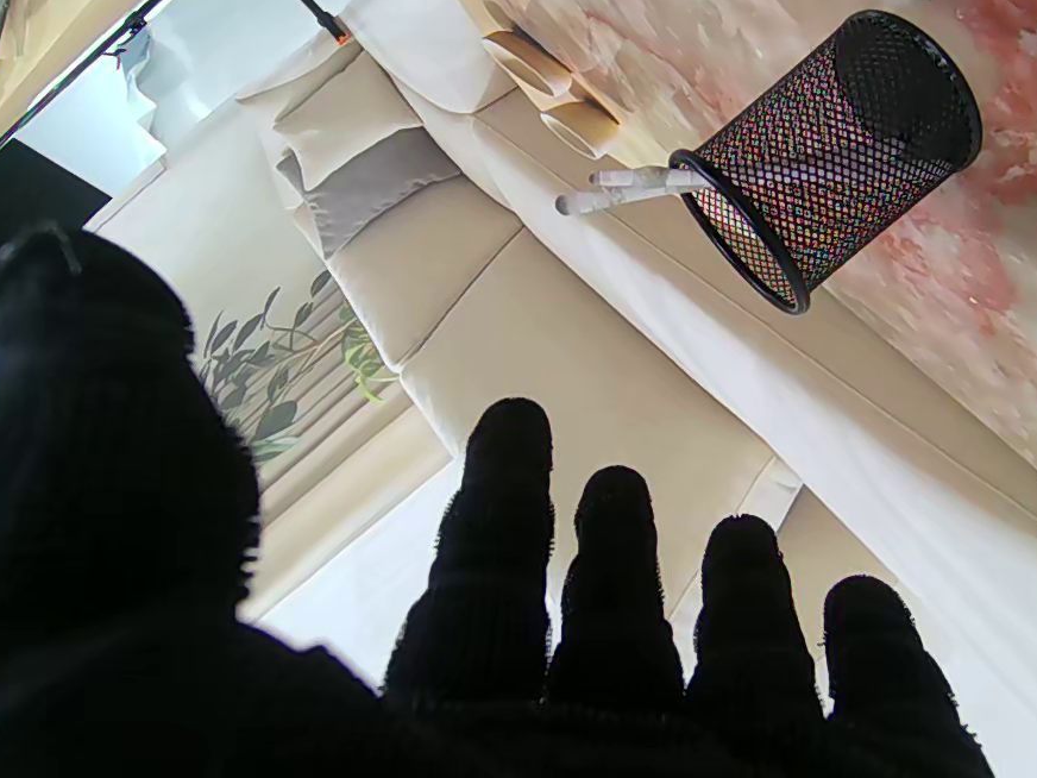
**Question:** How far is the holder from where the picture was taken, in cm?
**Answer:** 26.8 cm.

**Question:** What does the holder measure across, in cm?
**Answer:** 7.8 cm.

